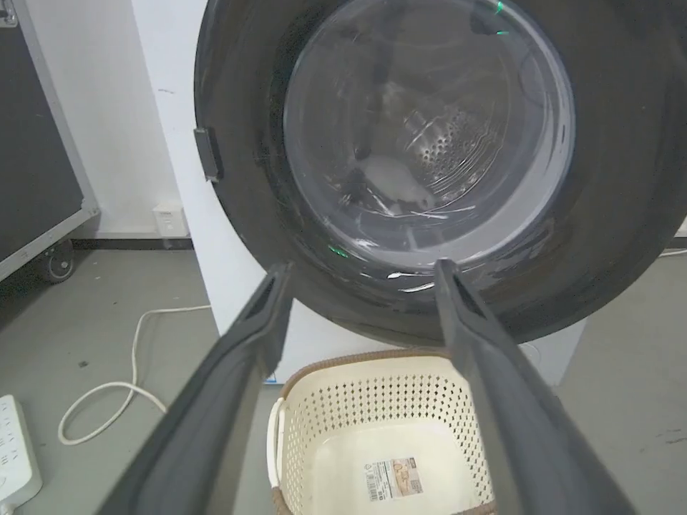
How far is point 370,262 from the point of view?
1.597 feet

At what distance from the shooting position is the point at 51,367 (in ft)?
2.599

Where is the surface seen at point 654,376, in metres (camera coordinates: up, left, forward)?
(-0.244, -0.629, 0.645)

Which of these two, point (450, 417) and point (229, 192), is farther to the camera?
point (450, 417)

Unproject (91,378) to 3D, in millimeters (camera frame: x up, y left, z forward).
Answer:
(-254, 531, 757)

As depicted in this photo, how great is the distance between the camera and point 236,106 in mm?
390

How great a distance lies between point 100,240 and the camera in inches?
47.89

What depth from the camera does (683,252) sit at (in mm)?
989

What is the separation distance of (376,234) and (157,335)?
64.0cm

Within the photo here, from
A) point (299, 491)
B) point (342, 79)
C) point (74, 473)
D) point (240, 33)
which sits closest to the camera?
point (240, 33)

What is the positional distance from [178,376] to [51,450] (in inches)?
9.00

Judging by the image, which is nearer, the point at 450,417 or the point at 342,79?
the point at 342,79

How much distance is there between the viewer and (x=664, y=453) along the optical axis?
52.1cm

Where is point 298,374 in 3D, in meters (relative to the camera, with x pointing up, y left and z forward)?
(-0.174, 0.067, 0.524)

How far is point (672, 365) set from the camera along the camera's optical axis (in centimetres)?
66.2

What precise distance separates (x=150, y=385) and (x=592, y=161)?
2.776 ft

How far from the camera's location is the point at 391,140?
1.496 feet

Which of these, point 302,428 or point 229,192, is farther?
point 302,428

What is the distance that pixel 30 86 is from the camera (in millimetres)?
883

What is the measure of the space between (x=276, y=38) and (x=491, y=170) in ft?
1.002

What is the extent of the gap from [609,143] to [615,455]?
51.5cm

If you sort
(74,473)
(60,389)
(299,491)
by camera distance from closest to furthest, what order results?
(299,491), (74,473), (60,389)

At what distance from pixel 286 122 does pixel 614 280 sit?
43.0 centimetres
